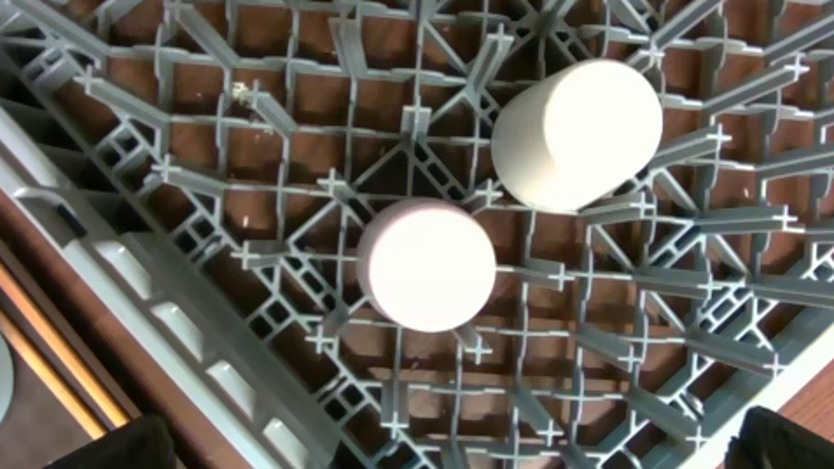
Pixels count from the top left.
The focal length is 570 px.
1. If the robot's rightward approach in the camera view was meant to end in line with the white cup seen at column 577, row 126, which error did it make, overshot or stopped short?
A. overshot B. stopped short
B.
2. Was the camera aimed too far right to have the white cup seen at column 577, row 126 centred?
A. no B. yes
A.
